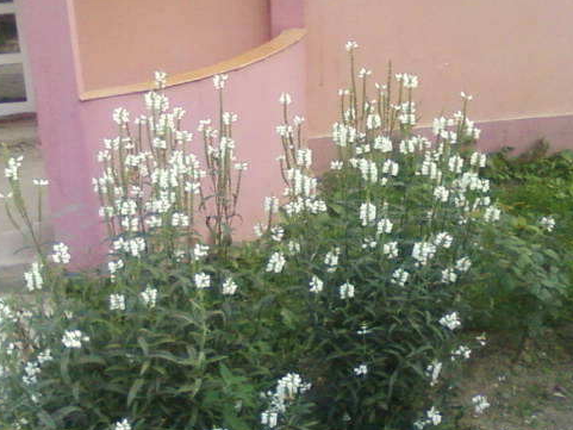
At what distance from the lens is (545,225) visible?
13.2 feet

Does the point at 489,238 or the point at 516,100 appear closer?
the point at 489,238

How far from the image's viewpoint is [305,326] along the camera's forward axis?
3407mm

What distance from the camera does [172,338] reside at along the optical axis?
3.01 m

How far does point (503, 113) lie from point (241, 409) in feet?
15.3

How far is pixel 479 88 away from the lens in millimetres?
7013

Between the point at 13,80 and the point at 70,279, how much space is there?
5.28 metres

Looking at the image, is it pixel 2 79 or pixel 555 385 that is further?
pixel 2 79

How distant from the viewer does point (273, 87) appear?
5591mm

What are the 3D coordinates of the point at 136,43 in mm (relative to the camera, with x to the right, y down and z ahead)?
(-1152, -1316, 6839)

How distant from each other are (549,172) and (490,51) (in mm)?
1046

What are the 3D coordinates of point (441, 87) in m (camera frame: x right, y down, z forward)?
(1.20, -0.99, 6.94)

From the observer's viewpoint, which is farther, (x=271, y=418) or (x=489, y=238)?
(x=489, y=238)

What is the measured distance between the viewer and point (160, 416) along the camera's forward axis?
120 inches

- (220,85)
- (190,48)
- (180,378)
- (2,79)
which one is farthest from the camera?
(2,79)

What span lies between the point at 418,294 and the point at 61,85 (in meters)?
2.31

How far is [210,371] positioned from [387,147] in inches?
42.0

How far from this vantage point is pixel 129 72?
6.88 meters

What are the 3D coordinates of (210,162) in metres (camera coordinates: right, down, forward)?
(-0.31, -0.22, 3.67)

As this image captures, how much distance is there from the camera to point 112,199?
3433 mm

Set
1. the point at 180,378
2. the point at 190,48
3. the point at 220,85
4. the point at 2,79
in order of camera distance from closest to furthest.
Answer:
the point at 180,378 → the point at 220,85 → the point at 190,48 → the point at 2,79

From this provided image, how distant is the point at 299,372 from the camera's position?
345cm

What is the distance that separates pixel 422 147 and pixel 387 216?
1.51 ft
